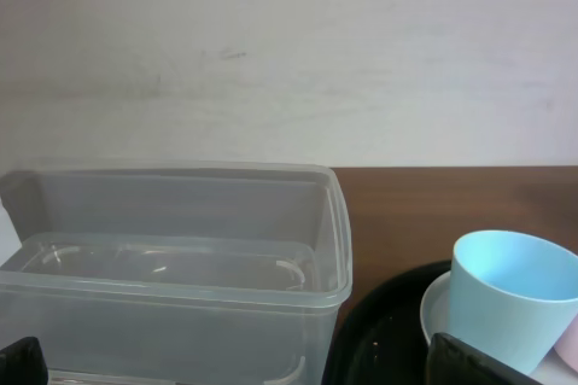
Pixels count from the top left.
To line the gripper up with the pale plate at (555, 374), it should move 23 cm right and 15 cm down.
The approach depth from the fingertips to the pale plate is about 13 cm.
